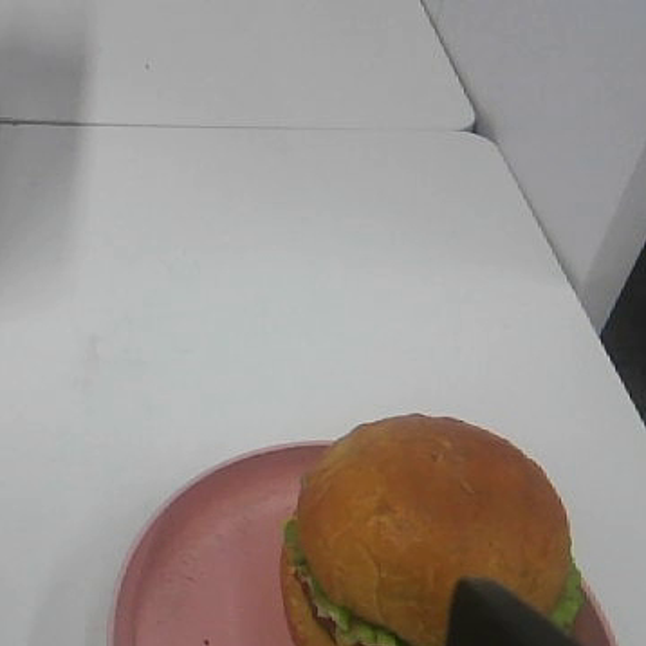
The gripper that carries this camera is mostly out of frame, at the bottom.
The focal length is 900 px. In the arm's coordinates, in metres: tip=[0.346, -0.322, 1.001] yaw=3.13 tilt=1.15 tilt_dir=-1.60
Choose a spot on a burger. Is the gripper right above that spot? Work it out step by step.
Burger: pixel (428, 563)
Spot straight below the gripper: below the image
Gap right in the image ~ 0.089 m
Gap up in the image ~ 0.118 m
Image right, in the arm's axes = (cos(yaw), sin(yaw)) = (cos(3.13), sin(3.13)) = (-1.000, 0.012)
Image up, in the arm's axes = (-sin(yaw), cos(yaw)) = (-0.012, -1.000)
Move = gap right * image right + gap up * image up = 0.089 * (-1.000, 0.012) + 0.118 * (-0.012, -1.000) = (-0.090, -0.117) m
Goal = tip + move = (0.346, -0.322) + (-0.090, -0.117) = (0.256, -0.439) m
Length of the move = sqrt((-0.090)**2 + (-0.117)**2) = 0.148 m
Lined up (within 0.02 m)? 0.148 >= 0.02, so no
